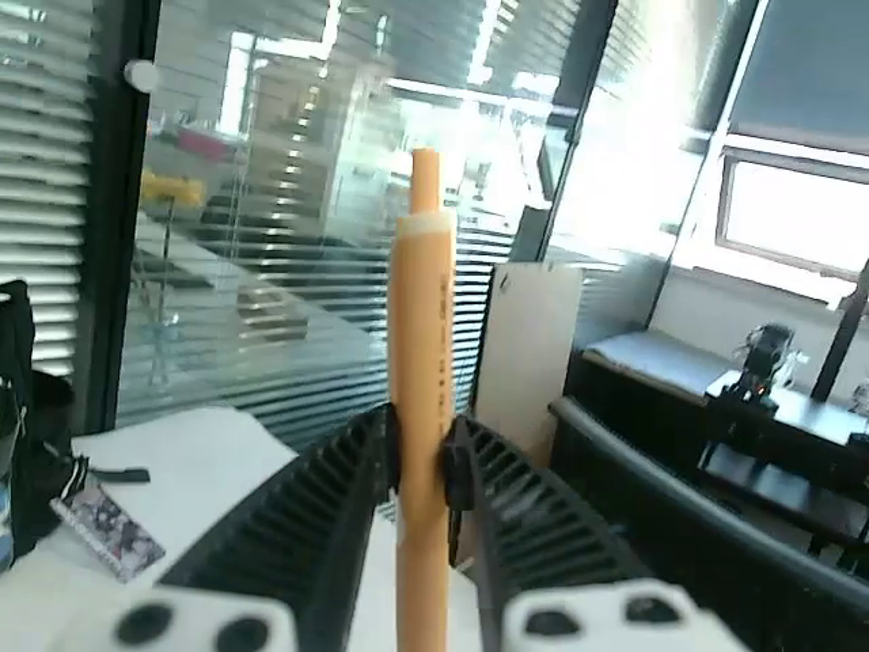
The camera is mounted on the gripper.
nearer item, the orange pen vs the patterned notebook = the orange pen
the patterned notebook major axis length = 10.2cm
the patterned notebook width, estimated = 4.7cm
Euclidean the orange pen @ [422, 353]–the patterned notebook @ [110, 527] = 59.7cm
